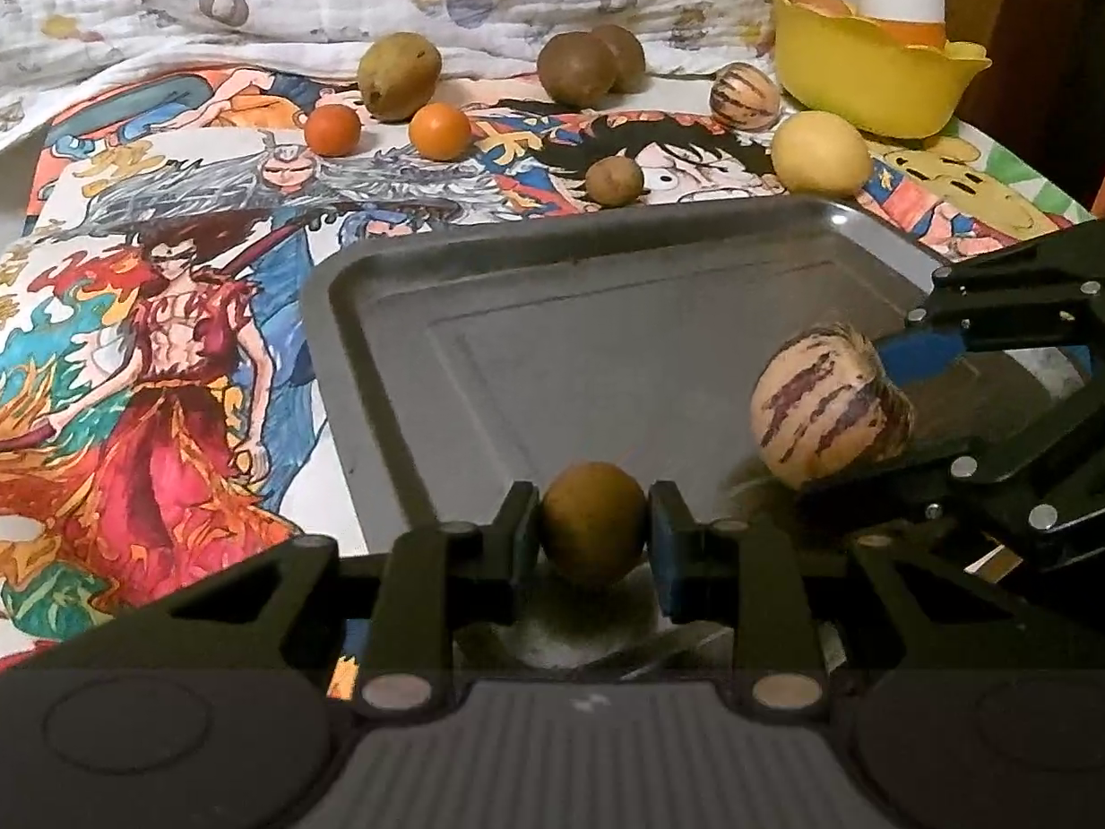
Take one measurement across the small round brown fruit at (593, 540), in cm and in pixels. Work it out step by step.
True size ≈ 3.0 cm
Opposite edges: (593, 462), (593, 590)
Size in pixels = 590 - 462 = 128 px
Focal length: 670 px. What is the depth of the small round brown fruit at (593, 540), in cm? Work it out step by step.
Distance from the camera = focal length * true size / size in pixels = 670 * 3.0 / 128 = 15.7 cm
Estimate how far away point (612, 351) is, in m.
0.25
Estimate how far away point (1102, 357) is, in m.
0.15
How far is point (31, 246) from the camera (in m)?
0.21
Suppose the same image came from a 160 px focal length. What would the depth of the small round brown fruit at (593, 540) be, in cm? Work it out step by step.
Distance from the camera = focal length * true size / size in pixels = 160 * 3.0 / 128 = 3.8 cm
